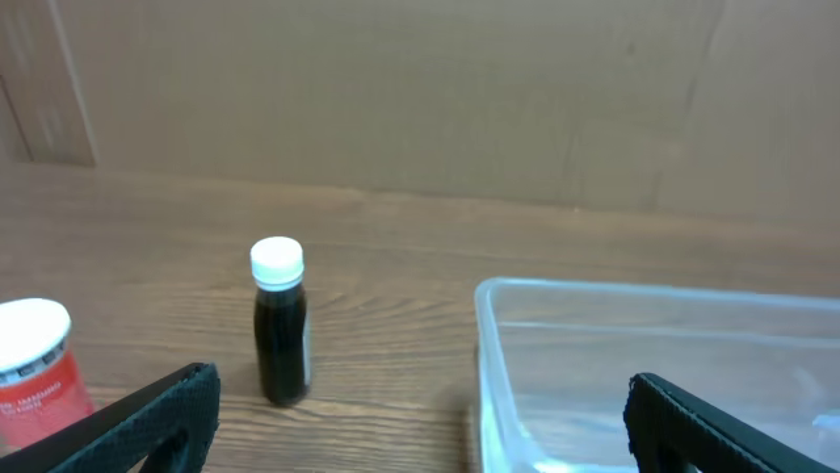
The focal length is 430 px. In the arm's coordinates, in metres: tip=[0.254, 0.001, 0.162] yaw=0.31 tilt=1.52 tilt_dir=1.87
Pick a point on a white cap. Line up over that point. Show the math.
White cap: at (26, 329)
Going straight down, the gripper lands: below the picture
Offset right in the picture ≈ -0.136 m
Offset up in the picture ≈ 0.049 m
Picture right, in the arm's axes = (cos(yaw), sin(yaw)) = (cos(0.31), sin(0.31)) = (0.952, 0.305)
Picture up, in the arm's axes = (-sin(yaw), cos(yaw)) = (-0.305, 0.952)
Move = offset right × picture right + offset up × picture up = -0.136 × (0.952, 0.305) + 0.049 × (-0.305, 0.952) = (-0.144, 0.005) m
Goal = tip + move = (0.254, 0.001) + (-0.144, 0.005) = (0.110, 0.006) m
Distance to move = √((-0.144)² + 0.005²) = 0.144 m
Lined up before moving (within 0.02 m)? 0.144 ≥ 0.02, so no
